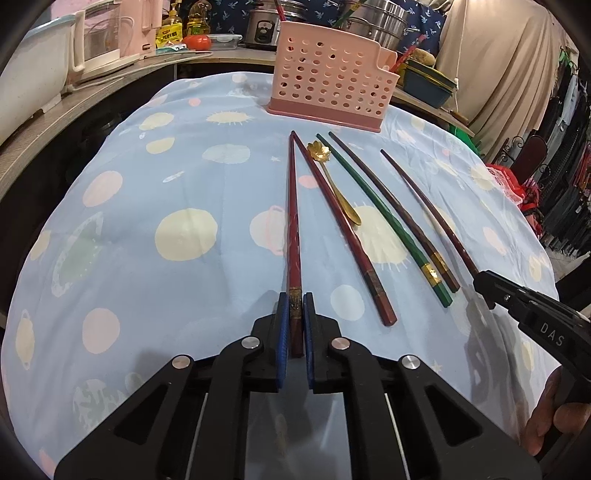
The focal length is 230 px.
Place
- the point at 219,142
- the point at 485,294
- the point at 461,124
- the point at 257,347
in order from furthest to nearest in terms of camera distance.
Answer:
the point at 461,124
the point at 219,142
the point at 485,294
the point at 257,347

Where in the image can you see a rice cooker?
(262,26)

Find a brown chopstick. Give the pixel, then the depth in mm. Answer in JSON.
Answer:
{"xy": [407, 219], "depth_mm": 194}

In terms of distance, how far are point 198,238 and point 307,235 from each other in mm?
76

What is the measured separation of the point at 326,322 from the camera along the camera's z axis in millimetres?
91

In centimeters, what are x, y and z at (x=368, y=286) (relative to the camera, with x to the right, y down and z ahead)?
(4.8, 3.2, 14.5)

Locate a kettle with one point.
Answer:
[107, 40]

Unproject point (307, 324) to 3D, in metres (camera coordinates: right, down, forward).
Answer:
(0.005, 0.036, 0.092)

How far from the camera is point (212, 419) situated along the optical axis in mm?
40

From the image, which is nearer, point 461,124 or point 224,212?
point 224,212

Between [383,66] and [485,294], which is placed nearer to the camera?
[485,294]

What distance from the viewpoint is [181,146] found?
20.5cm

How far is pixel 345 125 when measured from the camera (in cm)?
31.1

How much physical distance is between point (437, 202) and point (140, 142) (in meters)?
0.360

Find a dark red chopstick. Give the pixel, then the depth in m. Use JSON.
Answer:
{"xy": [292, 221], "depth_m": 0.165}

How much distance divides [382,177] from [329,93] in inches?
5.93

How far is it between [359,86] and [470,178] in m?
0.253

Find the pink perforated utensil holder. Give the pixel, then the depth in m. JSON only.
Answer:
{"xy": [330, 77], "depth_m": 0.254}

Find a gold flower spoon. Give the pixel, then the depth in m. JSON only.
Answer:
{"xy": [318, 151], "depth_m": 0.227}

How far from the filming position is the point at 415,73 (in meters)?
0.579

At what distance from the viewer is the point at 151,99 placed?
0.996ft

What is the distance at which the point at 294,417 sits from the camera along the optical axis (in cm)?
8.7

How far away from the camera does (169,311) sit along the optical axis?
4.29 inches
